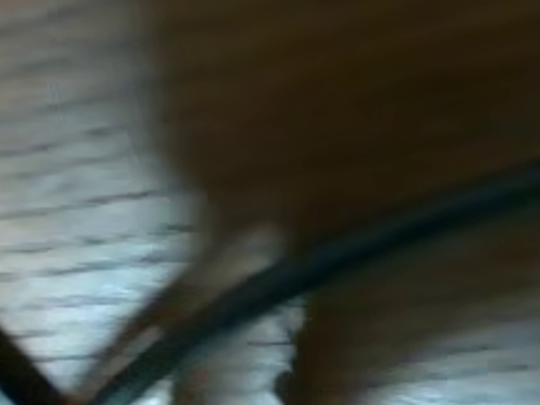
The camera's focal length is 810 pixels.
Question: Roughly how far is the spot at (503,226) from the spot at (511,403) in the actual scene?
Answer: Roughly 0.9 in

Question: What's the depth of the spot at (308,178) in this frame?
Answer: Roughly 3.4 in

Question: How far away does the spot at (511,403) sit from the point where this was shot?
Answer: Roughly 3.7 in

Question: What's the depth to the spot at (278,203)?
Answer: Roughly 3.5 in

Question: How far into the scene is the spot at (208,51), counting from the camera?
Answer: Roughly 3.2 in

